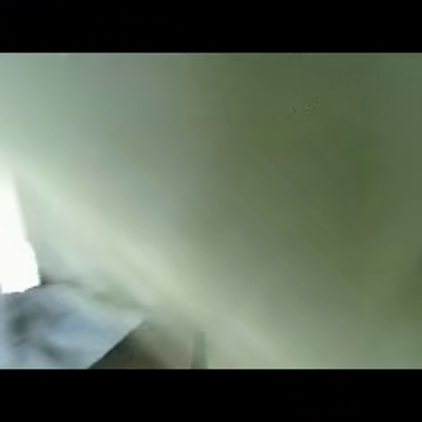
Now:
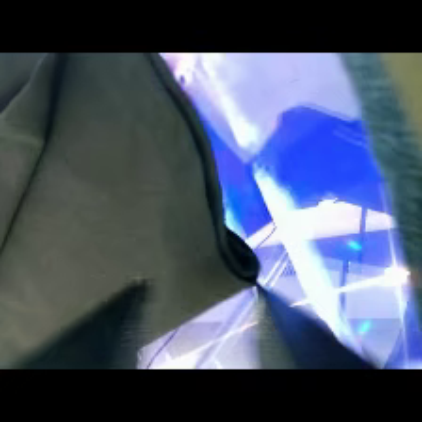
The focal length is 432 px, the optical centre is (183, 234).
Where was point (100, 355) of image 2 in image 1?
on the gripper
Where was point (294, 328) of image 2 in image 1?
on the gripper
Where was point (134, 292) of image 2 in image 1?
on the gripper
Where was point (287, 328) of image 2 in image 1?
on the gripper
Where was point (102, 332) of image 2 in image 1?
on the gripper
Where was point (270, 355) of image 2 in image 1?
on the gripper
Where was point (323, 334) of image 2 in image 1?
on the gripper
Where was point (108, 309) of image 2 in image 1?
on the gripper
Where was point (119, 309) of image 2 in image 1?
on the gripper
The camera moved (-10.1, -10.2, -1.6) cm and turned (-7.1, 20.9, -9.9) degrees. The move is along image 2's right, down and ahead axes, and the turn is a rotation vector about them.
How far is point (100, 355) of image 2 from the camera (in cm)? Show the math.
Match in image 1: it moves with the camera, so can't triangulate
Depth by eye ≈ 10.8 cm
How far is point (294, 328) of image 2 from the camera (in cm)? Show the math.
Match in image 1: it moves with the camera, so can't triangulate
Depth by eye ≈ 12.3 cm
